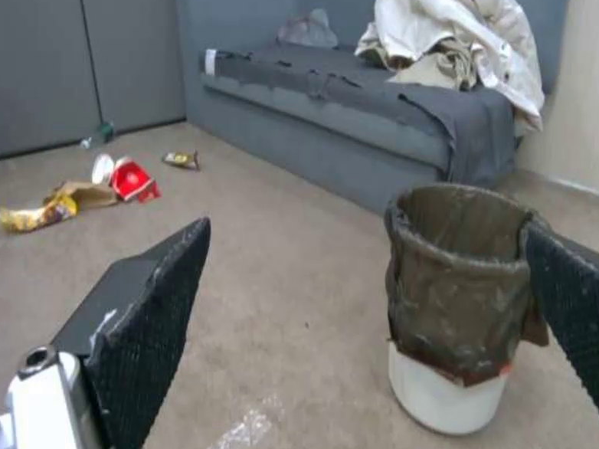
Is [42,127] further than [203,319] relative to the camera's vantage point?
Yes

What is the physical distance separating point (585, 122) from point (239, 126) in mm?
1333

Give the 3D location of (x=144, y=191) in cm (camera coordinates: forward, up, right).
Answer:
(125.7, 7.9, -50.6)

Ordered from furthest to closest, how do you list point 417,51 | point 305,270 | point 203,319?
point 417,51
point 305,270
point 203,319

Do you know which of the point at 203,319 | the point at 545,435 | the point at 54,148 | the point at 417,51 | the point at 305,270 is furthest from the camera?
the point at 54,148

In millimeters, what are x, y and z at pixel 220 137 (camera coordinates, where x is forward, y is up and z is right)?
(1721, 293, -356)

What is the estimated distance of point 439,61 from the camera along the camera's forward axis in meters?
1.21

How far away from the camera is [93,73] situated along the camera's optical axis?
5.256ft

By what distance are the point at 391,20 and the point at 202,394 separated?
122.8cm

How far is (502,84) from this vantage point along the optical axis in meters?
1.16

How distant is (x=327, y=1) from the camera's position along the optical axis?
1.81 m

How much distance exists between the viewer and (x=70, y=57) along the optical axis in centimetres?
153.5

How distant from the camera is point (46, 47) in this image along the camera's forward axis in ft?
4.84

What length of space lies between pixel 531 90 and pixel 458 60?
0.25m

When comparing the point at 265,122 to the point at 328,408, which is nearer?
the point at 328,408

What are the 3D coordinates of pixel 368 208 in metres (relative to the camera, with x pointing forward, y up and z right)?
(1.187, 0.038, 0.221)

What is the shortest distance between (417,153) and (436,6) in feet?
1.67

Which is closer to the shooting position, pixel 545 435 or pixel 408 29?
pixel 545 435

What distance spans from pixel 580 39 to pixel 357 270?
3.543ft

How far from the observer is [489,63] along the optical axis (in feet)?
3.84

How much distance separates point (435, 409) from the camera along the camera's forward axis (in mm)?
548

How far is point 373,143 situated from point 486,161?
33.7 centimetres

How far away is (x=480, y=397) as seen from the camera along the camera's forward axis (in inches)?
21.09
